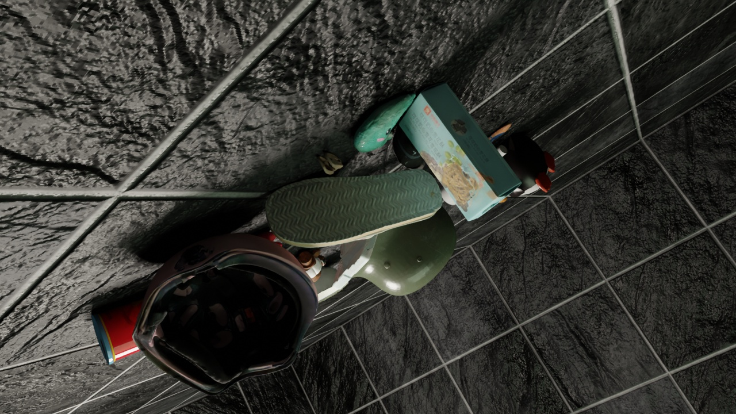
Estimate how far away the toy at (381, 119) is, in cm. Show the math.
Edges: (414, 93), (357, 150)
Actual span ~ 10.5 cm
Apparent span = sqrt((414 - 357)**2 + (150 - 93)**2) = 81 px
Focal length ~ 530 px
Depth = focal length * actual span / apparent span = 530 * 10.5 / 81 = 68.7 cm
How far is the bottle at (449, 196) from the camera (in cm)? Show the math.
Edges: (444, 201), (498, 148)
Actual span ~ 17.0 cm
Apparent span = sqrt((498 - 444)**2 + (201 - 148)**2) = 76 px
Depth = focal length * actual span / apparent span = 530 * 17.0 / 76 = 118.6 cm
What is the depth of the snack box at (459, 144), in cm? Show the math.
Edges: (416, 96), (497, 204)
Actual span ~ 17.8 cm
Apparent span = sqrt((497 - 416)**2 + (204 - 96)**2) = 135 px
Depth = focal length * actual span / apparent span = 530 * 17.8 / 135 = 69.9 cm
